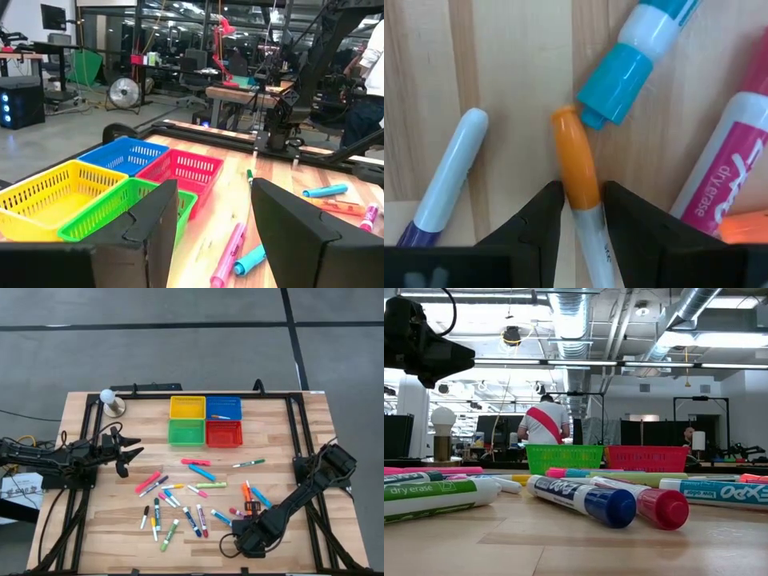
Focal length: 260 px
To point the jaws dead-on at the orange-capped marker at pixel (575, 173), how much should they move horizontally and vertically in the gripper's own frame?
4 mm left, then 17 mm up
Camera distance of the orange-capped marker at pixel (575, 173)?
85 mm
